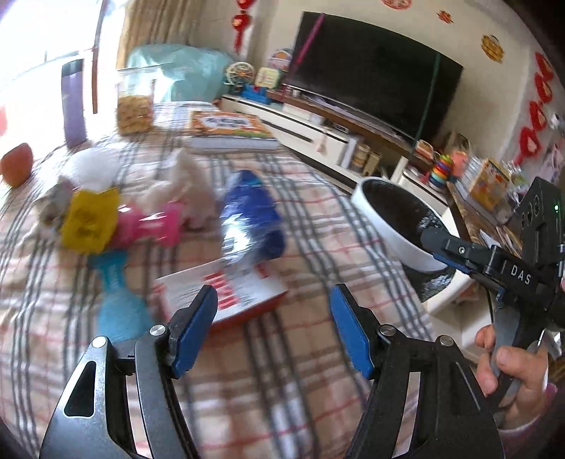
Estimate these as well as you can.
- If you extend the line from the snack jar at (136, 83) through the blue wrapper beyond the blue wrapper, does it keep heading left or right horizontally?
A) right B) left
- A
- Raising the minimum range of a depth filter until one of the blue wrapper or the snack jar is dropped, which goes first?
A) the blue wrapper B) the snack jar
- A
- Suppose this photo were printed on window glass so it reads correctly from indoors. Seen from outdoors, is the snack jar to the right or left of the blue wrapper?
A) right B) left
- A
